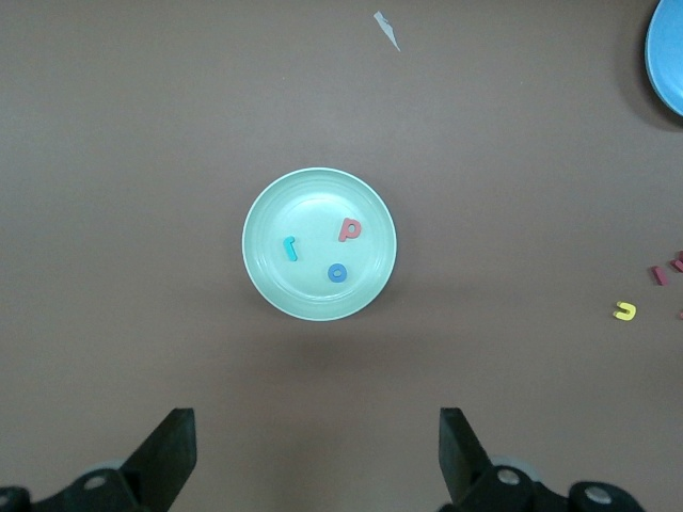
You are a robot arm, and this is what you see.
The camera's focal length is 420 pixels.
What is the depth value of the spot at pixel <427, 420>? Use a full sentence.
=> Measured from the camera, the spot at pixel <427, 420> is 0.590 metres away.
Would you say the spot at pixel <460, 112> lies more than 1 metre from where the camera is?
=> nope
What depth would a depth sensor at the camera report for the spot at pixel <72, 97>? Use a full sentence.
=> In camera coordinates, the spot at pixel <72, 97> has a depth of 0.527 metres.
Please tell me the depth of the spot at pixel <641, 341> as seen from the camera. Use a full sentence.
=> The range from the camera to the spot at pixel <641, 341> is 0.572 metres.
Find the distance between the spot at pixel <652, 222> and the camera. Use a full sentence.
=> The camera sees the spot at pixel <652, 222> at a depth of 0.546 metres.
